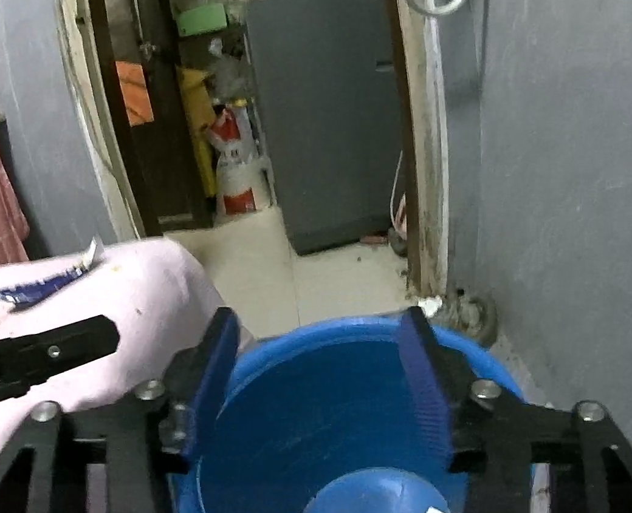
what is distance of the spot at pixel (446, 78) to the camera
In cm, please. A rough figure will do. about 67 cm
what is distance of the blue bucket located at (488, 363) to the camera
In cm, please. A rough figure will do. about 27 cm
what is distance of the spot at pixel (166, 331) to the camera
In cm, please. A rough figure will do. about 30 cm
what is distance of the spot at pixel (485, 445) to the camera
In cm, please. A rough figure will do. about 6 cm
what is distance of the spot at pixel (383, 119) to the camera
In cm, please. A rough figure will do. about 107 cm
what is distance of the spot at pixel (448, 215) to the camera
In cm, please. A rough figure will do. about 83 cm
